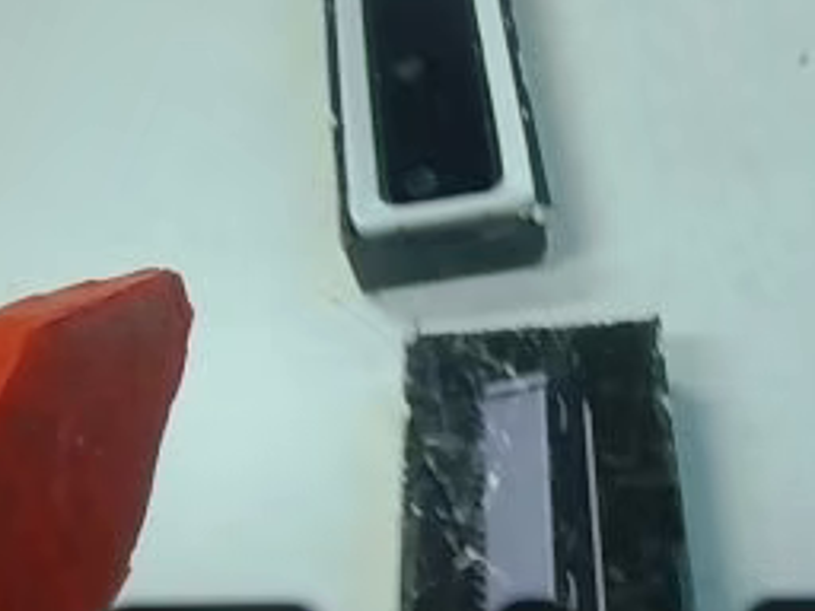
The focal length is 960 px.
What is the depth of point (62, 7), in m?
0.315
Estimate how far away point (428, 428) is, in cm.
19.9
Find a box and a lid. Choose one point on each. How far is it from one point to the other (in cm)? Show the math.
Box: at (434, 237), depth ≈ 23.8 cm
Lid: at (526, 494), depth ≈ 18.9 cm
Difference across the image ≈ 6.3 cm
Depth difference = 23.8 − 18.9 = 4.9 cm
Total distance = √(difference across the image² + depth difference²) = √(6.3² + 4.9²) = 8.0 cm
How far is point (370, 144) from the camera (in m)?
0.247
